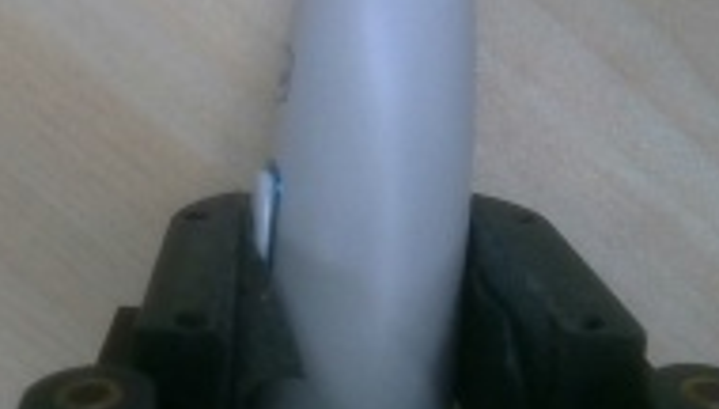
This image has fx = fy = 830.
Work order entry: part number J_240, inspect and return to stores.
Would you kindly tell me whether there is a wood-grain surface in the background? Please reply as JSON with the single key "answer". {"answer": "yes"}
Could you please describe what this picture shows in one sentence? A smooth, pale grey, rounded object sits between the two dark jaws of a gripper, above a light wood-grain surface.
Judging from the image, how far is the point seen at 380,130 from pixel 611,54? 5.1 cm
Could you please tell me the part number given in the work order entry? J_240
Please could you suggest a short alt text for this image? Pale rounded object between dark gripper jaws
